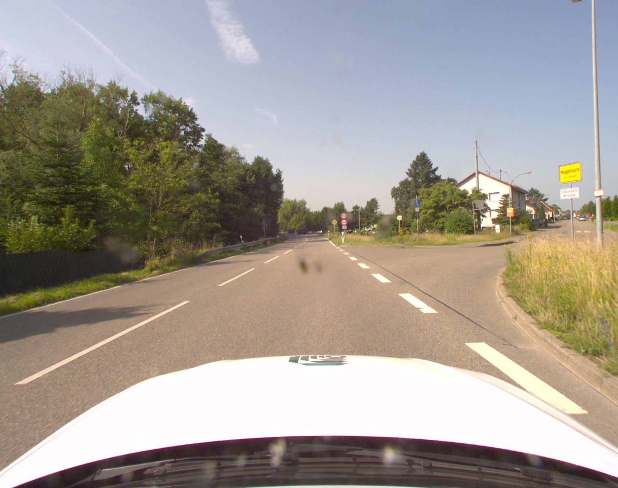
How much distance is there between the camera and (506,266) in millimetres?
8840

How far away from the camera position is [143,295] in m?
8.77

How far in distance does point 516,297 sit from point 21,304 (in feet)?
32.4

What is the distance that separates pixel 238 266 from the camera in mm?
14884

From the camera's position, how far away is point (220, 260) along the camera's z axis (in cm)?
1897

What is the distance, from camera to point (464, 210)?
31.5m

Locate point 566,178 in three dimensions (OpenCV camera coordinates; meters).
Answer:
(8.99, -2.26, 12.07)

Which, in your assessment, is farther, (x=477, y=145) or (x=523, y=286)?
(x=477, y=145)

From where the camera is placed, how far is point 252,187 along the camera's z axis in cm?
6420

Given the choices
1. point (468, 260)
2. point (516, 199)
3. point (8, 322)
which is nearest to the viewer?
point (8, 322)

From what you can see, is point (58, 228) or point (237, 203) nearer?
point (58, 228)

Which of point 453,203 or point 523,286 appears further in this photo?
point 453,203

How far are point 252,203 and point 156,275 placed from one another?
42268mm

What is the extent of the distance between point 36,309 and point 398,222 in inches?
1299

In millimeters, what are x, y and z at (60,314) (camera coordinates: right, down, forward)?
(-4838, 1350, 7031)

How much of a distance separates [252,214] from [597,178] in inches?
1862

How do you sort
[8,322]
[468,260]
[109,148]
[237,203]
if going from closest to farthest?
[8,322] < [468,260] < [109,148] < [237,203]

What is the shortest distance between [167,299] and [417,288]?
549cm

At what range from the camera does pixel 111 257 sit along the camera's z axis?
1629 centimetres

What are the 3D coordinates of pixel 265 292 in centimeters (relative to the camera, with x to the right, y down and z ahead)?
(-98, 108, 806)

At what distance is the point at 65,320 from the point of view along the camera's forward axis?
6444 millimetres

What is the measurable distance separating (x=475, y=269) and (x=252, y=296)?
6.32 metres

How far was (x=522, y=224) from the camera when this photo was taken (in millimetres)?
44520
